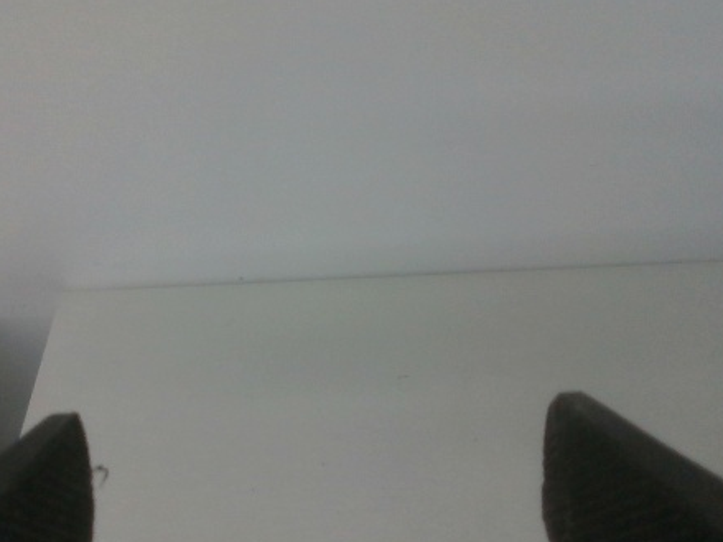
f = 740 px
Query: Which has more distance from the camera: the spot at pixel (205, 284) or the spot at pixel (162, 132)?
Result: spot at pixel (205, 284)
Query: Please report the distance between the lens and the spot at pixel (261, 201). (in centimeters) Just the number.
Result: 62.4
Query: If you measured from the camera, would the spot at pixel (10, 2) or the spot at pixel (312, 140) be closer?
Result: spot at pixel (10, 2)
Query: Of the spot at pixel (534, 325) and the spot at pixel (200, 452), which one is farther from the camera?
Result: spot at pixel (534, 325)
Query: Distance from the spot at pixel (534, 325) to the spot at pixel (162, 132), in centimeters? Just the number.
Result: 34.1
